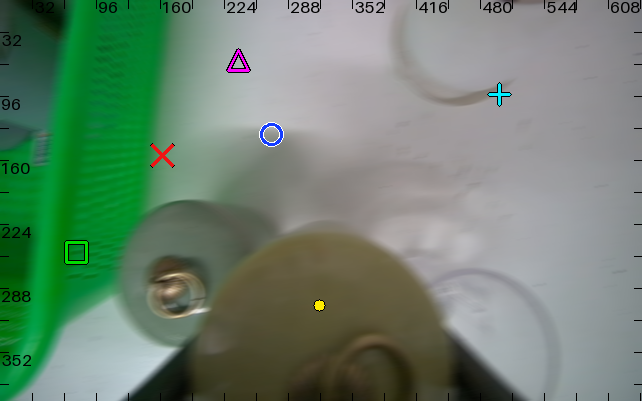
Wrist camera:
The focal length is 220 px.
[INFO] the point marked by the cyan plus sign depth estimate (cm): 22
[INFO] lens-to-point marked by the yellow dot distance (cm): 6
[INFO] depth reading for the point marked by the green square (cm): 14
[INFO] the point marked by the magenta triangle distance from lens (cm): 23
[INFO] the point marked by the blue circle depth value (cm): 22
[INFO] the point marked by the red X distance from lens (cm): 22
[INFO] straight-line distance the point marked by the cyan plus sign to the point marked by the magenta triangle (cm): 26
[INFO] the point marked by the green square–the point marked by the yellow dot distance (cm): 17
